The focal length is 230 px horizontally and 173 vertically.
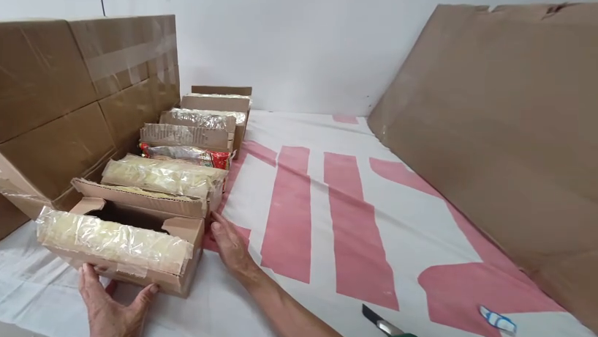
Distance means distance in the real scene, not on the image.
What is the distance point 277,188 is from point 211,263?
301 millimetres

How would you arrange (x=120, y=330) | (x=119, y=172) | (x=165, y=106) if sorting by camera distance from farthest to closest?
1. (x=165, y=106)
2. (x=119, y=172)
3. (x=120, y=330)

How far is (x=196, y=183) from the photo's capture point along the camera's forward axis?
1.157 feet

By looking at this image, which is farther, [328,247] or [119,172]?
[328,247]

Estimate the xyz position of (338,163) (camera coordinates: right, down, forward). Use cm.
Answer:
(10.1, -1.5, 78.1)

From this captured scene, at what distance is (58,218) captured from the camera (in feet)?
0.667

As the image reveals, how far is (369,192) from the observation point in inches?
26.84

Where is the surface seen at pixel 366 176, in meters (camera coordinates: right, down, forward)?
(0.159, 0.031, 0.743)

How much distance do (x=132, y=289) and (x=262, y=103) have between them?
101.8 centimetres

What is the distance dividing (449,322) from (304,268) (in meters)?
0.203

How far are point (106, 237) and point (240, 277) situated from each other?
0.213 meters

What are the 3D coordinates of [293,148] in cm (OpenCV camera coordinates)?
(-1.9, -8.2, 81.0)

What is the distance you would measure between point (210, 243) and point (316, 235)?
0.710ft

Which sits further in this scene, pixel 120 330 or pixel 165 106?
pixel 165 106

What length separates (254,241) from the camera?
1.478 feet

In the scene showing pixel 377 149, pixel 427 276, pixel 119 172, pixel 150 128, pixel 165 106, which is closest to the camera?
pixel 119 172

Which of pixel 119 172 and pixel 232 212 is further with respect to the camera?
pixel 232 212

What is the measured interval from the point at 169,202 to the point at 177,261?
10.1 cm

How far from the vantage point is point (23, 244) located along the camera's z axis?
26.5cm

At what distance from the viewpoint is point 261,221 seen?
0.507m

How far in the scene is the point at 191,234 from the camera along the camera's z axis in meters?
0.277

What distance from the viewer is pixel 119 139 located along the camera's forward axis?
16.35 inches

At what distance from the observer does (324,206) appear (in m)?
0.601
